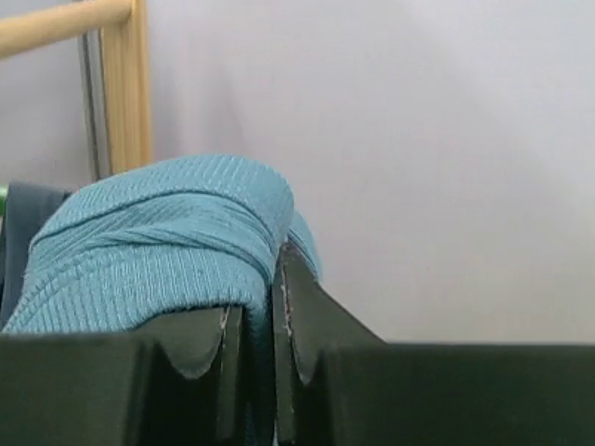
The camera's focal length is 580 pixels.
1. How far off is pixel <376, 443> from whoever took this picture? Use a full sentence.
The distance between the lens and pixel <376, 443> is 34mm.
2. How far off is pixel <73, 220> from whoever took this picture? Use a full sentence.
The distance between the lens and pixel <73, 220> is 116mm.
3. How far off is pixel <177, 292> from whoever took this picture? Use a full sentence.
The distance between the lens and pixel <177, 292> is 99mm.
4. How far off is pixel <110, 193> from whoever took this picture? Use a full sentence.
The distance between the lens and pixel <110, 193> is 119mm.
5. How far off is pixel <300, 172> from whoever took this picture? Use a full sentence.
The distance between the lens and pixel <300, 172> is 684mm.
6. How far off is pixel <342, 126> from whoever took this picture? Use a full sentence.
The distance between the lens and pixel <342, 126> is 636mm.
